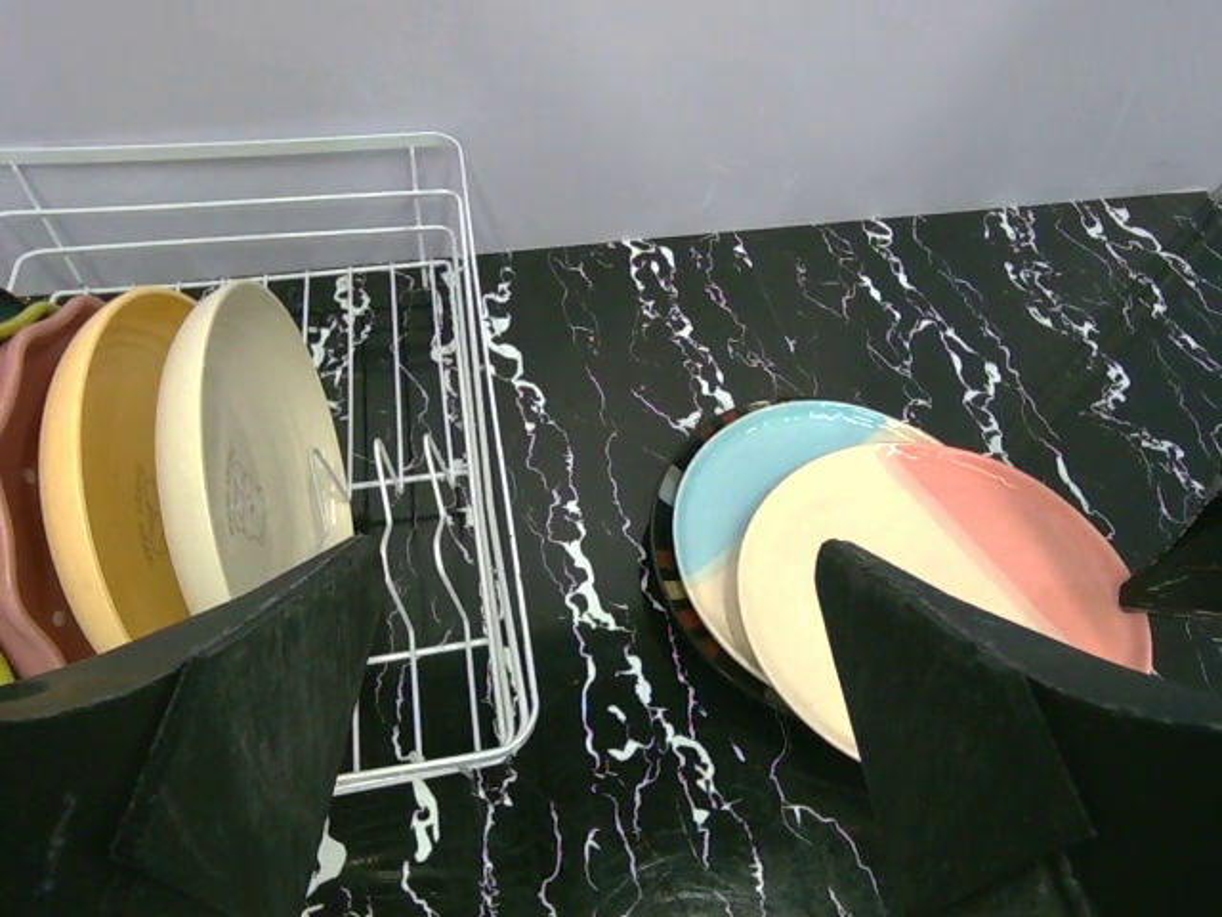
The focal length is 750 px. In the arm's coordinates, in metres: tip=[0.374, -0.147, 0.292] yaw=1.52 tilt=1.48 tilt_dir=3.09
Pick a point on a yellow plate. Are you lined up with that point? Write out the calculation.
Yellow plate: at (96, 447)
Spot straight below the gripper: (559, 817)
Error right in the image ≈ -0.169 m
Error up in the image ≈ 0.080 m
Image right, in the arm's axes = (cos(yaw), sin(yaw)) = (cos(1.52), sin(1.52)) = (0.051, 0.999)
Image up, in the arm's axes = (-sin(yaw), cos(yaw)) = (-0.999, 0.051)
Move = error right × image right + error up × image up = -0.169 × (0.051, 0.999) + 0.080 × (-0.999, 0.051) = (-0.089, -0.165) m
Goal = tip + move = (0.374, -0.147) + (-0.089, -0.165) = (0.285, -0.312) m
Distance to move = √((-0.089)² + (-0.165)²) = 0.187 m
Lined up (within 0.02 m)? 0.187 ≥ 0.02, so no
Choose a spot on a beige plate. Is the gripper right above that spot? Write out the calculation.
Beige plate: at (249, 447)
Spot straight below the gripper: (559, 817)
Error right in the image ≈ -0.157 m
Error up in the image ≈ 0.135 m
Image right, in the arm's axes = (cos(yaw), sin(yaw)) = (cos(1.52), sin(1.52)) = (0.051, 0.999)
Image up, in the arm's axes = (-sin(yaw), cos(yaw)) = (-0.999, 0.051)
Move = error right × image right + error up × image up = -0.157 × (0.051, 0.999) + 0.135 × (-0.999, 0.051) = (-0.143, -0.150) m
Goal = tip + move = (0.374, -0.147) + (-0.143, -0.150) = (0.231, -0.297) m
Distance to move = √((-0.143)² + (-0.150)²) = 0.207 m
Lined up (within 0.02 m)? 0.207 ≥ 0.02, so no
